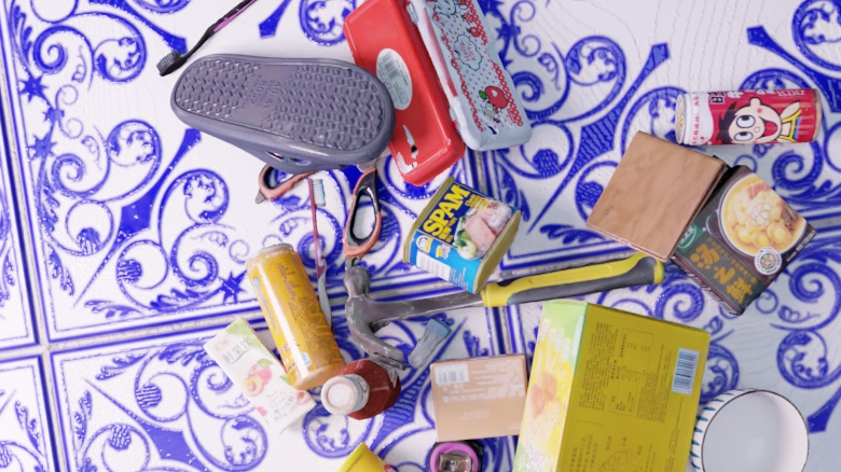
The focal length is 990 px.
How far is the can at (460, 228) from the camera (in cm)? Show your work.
Edge pixels: (418, 215), (502, 257)
Real size ≈ 9.4 cm
Apparent size = √((502 − 418)² + (257 − 215)²) = 94 px
Depth = focal length × real size / apparent size = 990 × 9.4 / 94 = 99.0 cm
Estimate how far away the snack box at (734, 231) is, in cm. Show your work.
Edge pixels: (781, 196), (698, 286)
Real size ≈ 12.3 cm
Apparent size = √((781 − 698)² + (286 − 196)²) = 122 px
Depth = focal length × real size / apparent size = 990 × 12.3 / 122 = 99.8 cm
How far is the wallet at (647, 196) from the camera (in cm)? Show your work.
Edge pixels: (684, 146), (629, 246)
Real size ≈ 11.4 cm
Apparent size = √((684 − 629)² + (246 − 146)²) = 114 px
Depth = focal length × real size / apparent size = 990 × 11.4 / 114 = 99.0 cm
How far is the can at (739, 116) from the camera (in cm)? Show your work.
Edge pixels: (674, 119), (822, 114)
Real size ≈ 14.7 cm
Apparent size = √((822 − 674)² + (119 − 114)²) = 148 px
Depth = focal length × real size / apparent size = 990 × 14.7 / 148 = 98.3 cm
